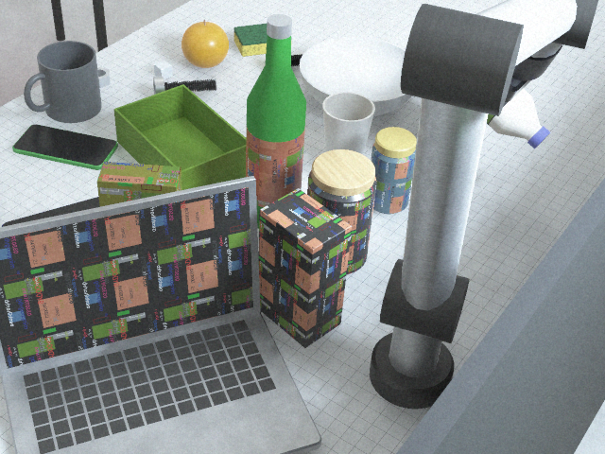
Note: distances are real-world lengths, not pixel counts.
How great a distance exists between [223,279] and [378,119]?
50.4 centimetres

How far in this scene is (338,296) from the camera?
43.27 inches

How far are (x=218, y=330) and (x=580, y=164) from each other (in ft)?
2.133

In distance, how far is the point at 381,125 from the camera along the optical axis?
4.812 feet

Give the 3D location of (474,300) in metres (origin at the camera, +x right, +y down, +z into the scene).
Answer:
(0.220, 0.094, 1.184)

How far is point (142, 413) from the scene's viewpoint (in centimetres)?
101.0

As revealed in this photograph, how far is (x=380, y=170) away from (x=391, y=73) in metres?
0.342

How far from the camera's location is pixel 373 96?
1522 millimetres

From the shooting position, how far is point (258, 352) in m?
1.084

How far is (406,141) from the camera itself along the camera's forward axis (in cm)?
124.2

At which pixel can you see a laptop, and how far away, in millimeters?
[145, 331], 1083 millimeters

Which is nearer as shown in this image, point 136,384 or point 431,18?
point 431,18

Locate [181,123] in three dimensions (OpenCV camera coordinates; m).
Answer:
(-0.189, -0.161, 1.438)

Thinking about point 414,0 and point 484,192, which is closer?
point 484,192

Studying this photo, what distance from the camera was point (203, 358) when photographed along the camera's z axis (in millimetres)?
1072

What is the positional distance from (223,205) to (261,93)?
0.595ft

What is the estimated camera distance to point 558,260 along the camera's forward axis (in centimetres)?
76.9

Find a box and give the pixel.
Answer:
[302, 266]

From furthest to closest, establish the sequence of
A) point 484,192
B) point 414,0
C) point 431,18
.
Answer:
point 414,0, point 484,192, point 431,18
